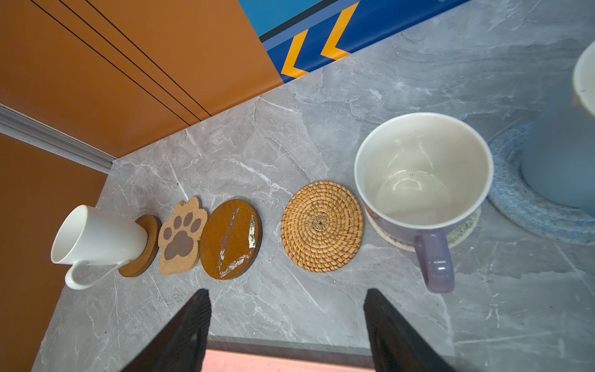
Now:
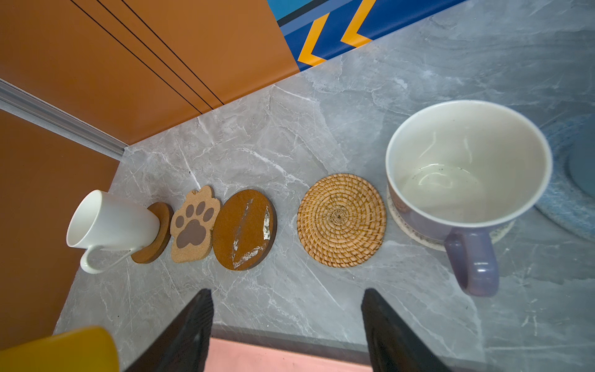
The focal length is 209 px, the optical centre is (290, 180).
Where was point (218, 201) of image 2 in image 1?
[206, 211]
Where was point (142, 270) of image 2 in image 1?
[130, 284]
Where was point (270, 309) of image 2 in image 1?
[256, 317]
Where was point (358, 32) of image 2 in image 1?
[336, 46]
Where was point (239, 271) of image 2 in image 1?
[225, 280]
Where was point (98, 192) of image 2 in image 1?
[83, 206]
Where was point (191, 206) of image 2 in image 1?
[178, 218]
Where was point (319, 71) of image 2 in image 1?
[301, 83]
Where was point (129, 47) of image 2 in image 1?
[115, 63]
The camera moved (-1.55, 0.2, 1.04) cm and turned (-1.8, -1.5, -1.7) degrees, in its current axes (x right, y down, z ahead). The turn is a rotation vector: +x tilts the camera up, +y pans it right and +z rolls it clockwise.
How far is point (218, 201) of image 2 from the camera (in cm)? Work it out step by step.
Match in image 1: (206, 211)
Lens distortion: small
Without the rotation = (206, 211) rotated by (1.8, 1.5, 1.7) degrees = (212, 202)
Parallax in x = 212 - 218 = -6 px, too small to triangulate
Estimated depth ≈ 35.2 cm
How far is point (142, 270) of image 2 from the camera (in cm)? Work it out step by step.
Match in image 1: (130, 284)
Lens distortion: small
Without the rotation = (130, 284) rotated by (1.8, 1.5, 1.7) degrees = (138, 270)
Parallax in x = 138 - 142 = -4 px, too small to triangulate
Estimated depth ≈ 38.5 cm
